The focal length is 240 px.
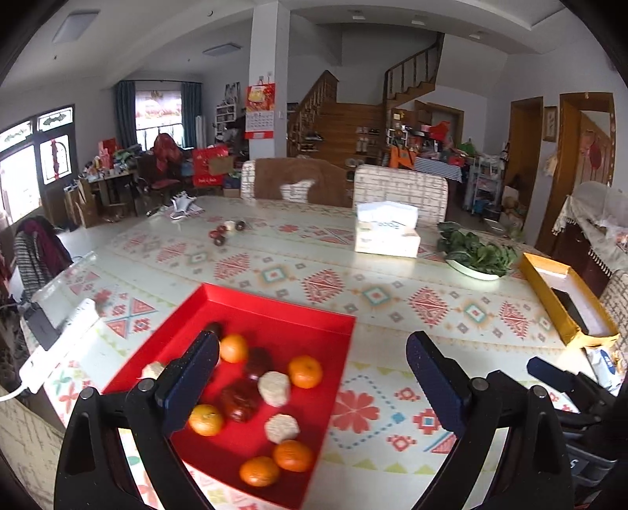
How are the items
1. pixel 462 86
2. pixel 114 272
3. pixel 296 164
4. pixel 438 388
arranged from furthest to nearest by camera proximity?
pixel 462 86 > pixel 296 164 > pixel 114 272 > pixel 438 388

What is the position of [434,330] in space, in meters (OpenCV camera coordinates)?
(0.181, 0.099, 0.319)

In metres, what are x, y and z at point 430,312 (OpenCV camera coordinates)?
(0.189, 0.078, 0.354)

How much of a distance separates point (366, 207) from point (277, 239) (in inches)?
8.69

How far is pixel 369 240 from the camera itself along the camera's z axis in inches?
19.36

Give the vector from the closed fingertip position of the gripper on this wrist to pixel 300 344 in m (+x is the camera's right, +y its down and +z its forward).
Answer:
(-0.016, 0.067, 0.167)

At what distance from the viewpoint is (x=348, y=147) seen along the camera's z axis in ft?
11.23

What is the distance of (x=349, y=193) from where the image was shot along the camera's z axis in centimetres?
99.5

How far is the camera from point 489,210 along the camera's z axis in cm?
298.5

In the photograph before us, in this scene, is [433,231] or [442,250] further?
[433,231]

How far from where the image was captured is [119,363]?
23.5 centimetres

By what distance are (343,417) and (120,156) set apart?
4290 millimetres

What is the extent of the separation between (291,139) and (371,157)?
46.24 inches

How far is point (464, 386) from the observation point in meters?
0.06

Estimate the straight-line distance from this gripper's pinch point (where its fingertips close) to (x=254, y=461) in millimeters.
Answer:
138

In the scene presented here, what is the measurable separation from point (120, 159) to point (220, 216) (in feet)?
11.75

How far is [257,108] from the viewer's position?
2.24 meters

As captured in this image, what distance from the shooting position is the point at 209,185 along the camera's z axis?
2535 millimetres

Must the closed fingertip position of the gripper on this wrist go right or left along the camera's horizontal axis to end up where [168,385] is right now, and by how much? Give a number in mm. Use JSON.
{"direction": "left", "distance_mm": 49}

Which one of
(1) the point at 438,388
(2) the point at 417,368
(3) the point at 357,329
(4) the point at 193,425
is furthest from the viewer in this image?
(3) the point at 357,329

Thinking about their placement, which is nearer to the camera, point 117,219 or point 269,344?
point 269,344

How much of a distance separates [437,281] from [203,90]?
26.786 ft

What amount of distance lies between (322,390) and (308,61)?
628.4cm

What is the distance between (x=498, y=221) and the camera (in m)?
2.83

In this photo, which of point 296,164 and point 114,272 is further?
point 296,164

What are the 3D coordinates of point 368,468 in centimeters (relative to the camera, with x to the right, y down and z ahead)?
(5.1, 19.0, 16.1)

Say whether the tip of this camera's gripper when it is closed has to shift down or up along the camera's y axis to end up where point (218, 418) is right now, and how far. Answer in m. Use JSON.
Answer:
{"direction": "down", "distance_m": 0.109}
